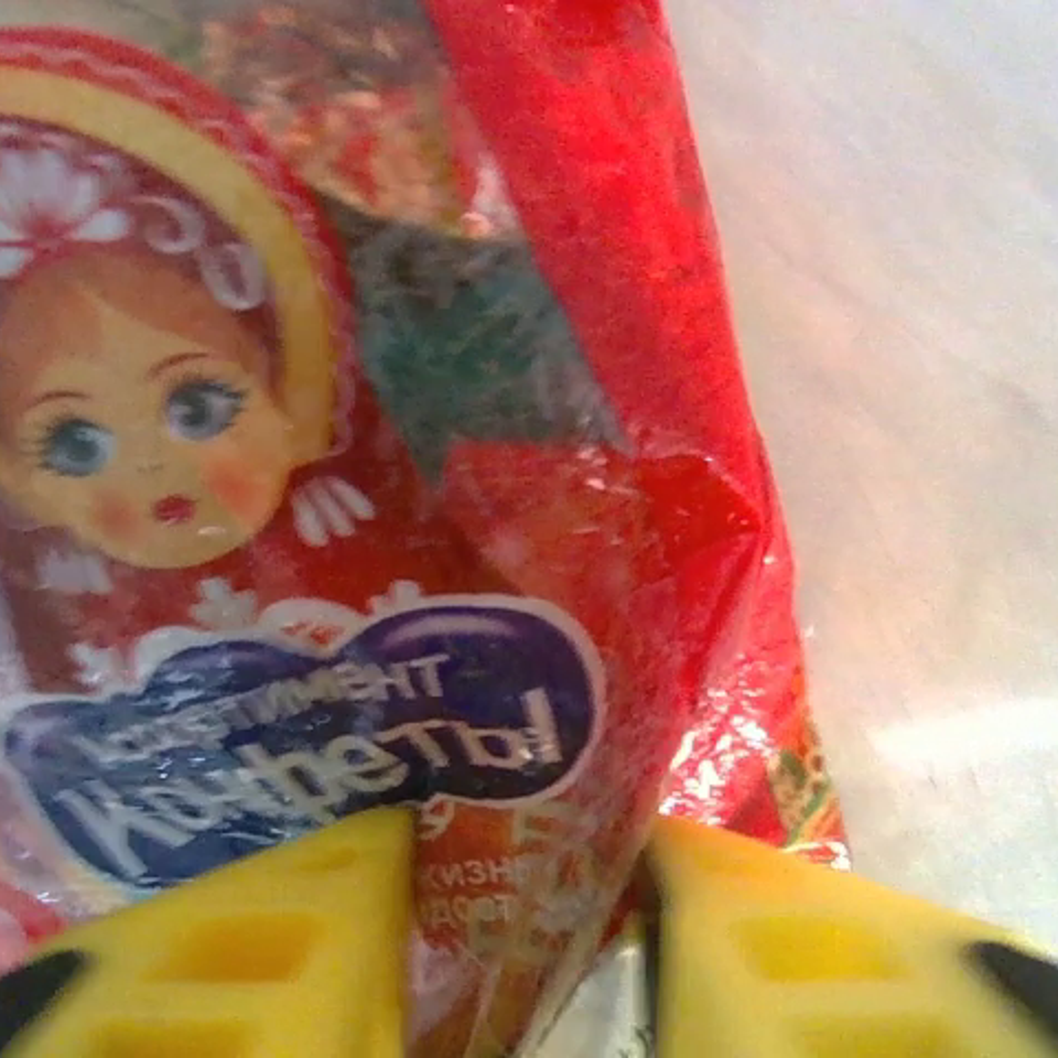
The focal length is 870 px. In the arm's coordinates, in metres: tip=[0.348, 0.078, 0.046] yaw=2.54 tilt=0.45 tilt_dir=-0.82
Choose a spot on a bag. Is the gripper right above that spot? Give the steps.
Bag: at (294, 452)
Where the gripper would land: (525, 858)
Error right in the image ≈ -0.021 m
Error up in the image ≈ 0.044 m
Image right, in the arm's axes = (cos(yaw), sin(yaw)) = (cos(2.54), sin(2.54)) = (-0.824, 0.566)
Image up, in the arm's axes = (-sin(yaw), cos(yaw)) = (-0.566, -0.824)
Move = error right × image right + error up × image up = -0.021 × (-0.824, 0.566) + 0.044 × (-0.566, -0.824) = (-0.008, -0.048) m
New position = tip + move = (0.348, 0.078) + (-0.008, -0.048) = (0.340, 0.030) m
Distance to move = √((-0.008)² + (-0.048)²) = 0.049 m
Lined up (within 0.02 m)? 0.049 ≥ 0.02, so no
